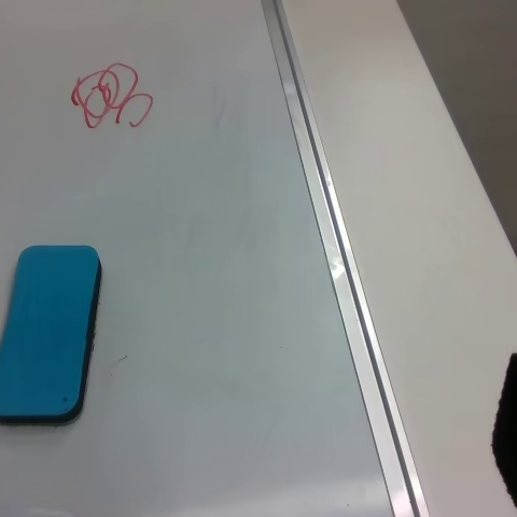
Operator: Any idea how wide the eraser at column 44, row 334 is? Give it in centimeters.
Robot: 5.7 centimeters or so.
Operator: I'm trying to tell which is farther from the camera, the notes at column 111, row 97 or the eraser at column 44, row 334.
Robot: The notes lies farther out.
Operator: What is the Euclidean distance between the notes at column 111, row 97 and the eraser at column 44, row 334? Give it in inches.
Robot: It's about 10.0 inches.
